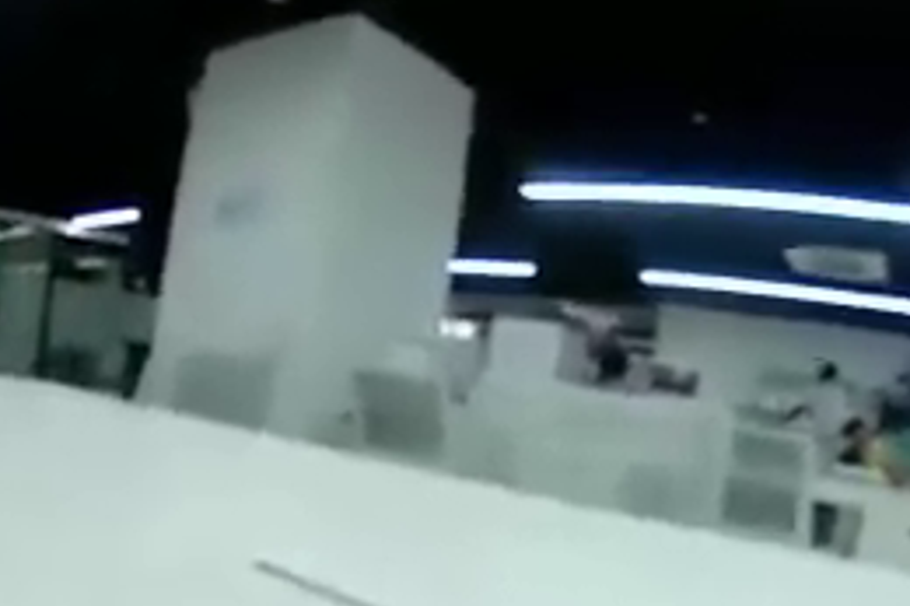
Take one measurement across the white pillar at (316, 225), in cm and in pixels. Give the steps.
Physical size: about 140.0 cm
Endpoints: (175, 201), (451, 248)
Size in the image = sqrt((451 - 175)^2 + (248 - 201)^2) = 280 px
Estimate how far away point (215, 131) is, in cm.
344.1
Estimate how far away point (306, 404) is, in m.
3.058
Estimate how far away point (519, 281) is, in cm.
499.4
